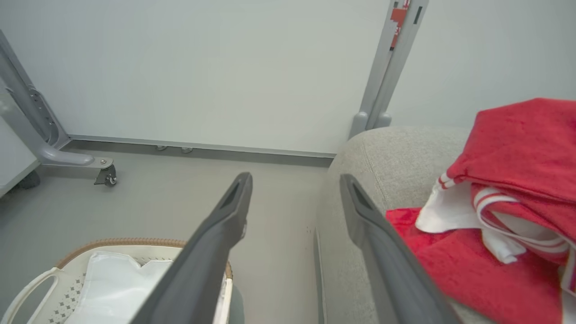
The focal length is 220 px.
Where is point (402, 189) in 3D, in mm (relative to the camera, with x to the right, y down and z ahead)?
(137, 34, 263)

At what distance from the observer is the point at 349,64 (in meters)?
0.548

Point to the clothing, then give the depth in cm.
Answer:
(518, 148), 13.4 cm

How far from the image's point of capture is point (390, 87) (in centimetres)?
58.7

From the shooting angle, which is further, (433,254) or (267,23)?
(267,23)

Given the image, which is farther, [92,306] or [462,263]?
[92,306]

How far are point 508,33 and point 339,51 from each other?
1.286 ft

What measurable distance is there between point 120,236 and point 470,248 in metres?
0.680

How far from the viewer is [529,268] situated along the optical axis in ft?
0.466

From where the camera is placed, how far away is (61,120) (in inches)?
26.45

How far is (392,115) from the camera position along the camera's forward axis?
0.636 meters

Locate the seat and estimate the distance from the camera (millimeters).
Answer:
(395, 148), 320 millimeters

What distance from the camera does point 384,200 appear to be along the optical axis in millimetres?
265

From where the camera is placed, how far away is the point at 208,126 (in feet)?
2.208

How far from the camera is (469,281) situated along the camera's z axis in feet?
0.525

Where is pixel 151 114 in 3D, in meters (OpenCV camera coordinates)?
(-0.400, -0.139, 0.650)

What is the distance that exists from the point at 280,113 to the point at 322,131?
0.459 feet

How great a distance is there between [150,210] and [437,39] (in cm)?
84.3

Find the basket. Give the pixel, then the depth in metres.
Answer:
[112, 243], 0.379 metres

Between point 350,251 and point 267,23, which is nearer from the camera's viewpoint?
point 350,251
